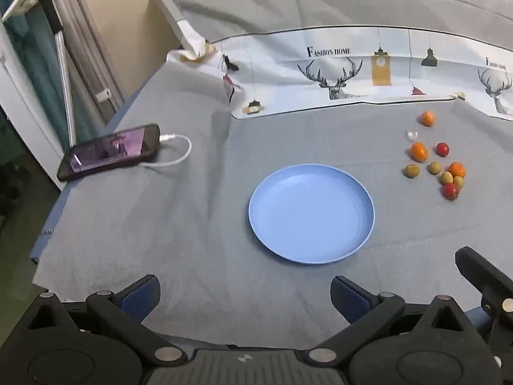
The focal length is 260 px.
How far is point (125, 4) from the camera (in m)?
0.652
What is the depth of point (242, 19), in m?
0.563
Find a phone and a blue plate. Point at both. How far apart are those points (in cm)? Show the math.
Phone: at (127, 147), depth ≈ 33.6 cm
Blue plate: at (308, 213), depth ≈ 42.4 cm
Difference in the image plane ≈ 28.3 cm
Depth difference = 42.4 - 33.6 = 8.8 cm
Total distance = √(difference in the image plane² + depth difference²) = √(28.3² + 8.8²) = 29.6 cm
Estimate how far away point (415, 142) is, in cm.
49.5
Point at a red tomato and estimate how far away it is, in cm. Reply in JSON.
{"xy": [441, 149], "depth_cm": 45.1}
